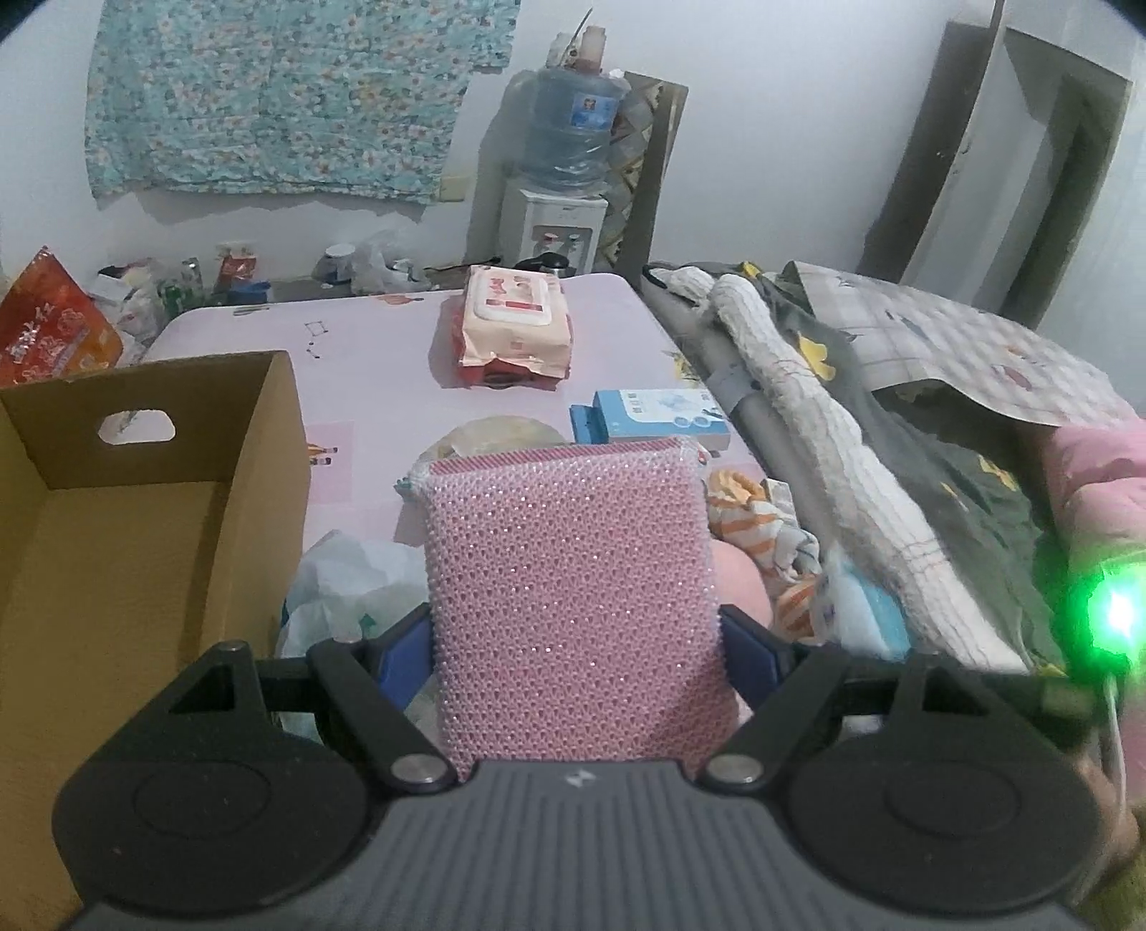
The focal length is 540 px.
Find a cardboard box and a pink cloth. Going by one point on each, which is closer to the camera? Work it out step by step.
Cardboard box: at (141, 554), depth ≈ 28.4 cm
Pink cloth: at (571, 570), depth ≈ 12.7 cm
Comparison: 12.7 < 28.4
Closer: pink cloth
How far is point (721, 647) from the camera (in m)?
0.13
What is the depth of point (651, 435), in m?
0.44
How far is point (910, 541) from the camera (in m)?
0.38
